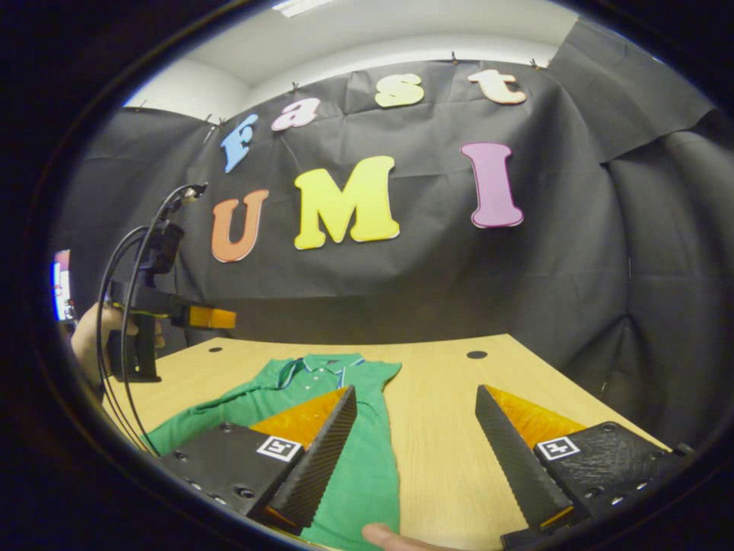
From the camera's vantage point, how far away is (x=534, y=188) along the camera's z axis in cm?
55.5

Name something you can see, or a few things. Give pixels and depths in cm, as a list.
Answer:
- shirt [307, 379]: 50.3 cm

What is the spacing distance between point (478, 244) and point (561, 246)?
0.858 feet

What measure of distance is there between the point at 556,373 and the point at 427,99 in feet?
3.573

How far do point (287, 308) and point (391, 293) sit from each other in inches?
14.21

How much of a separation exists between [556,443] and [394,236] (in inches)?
26.68

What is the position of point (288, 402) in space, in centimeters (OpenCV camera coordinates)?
(-16.8, 27.4, 40.3)

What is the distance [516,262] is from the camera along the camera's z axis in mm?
593

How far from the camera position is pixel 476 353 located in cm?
53.6

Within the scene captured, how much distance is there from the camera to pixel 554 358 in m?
0.534

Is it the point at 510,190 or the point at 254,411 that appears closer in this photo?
the point at 254,411

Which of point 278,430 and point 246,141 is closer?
point 278,430

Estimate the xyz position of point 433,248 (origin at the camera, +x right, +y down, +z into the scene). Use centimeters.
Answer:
(18.0, -8.6, 65.2)

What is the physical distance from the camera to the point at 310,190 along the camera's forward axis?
2.601ft

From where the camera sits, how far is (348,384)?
46.9 cm

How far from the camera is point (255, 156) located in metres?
0.888

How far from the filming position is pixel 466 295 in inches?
25.66

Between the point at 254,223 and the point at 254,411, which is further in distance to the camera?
the point at 254,223
